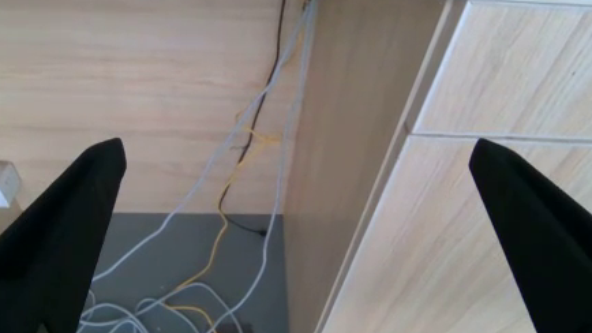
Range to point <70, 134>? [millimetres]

Its depth is about 1111 millimetres.

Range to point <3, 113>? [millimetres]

Its depth is about 1048 millimetres.

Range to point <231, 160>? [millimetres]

Its depth is about 1200 millimetres.

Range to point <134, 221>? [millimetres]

Its depth is about 1336 millimetres.

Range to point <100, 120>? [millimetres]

Its depth is about 1086 millimetres.

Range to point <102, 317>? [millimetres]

Its depth is about 1152 millimetres.

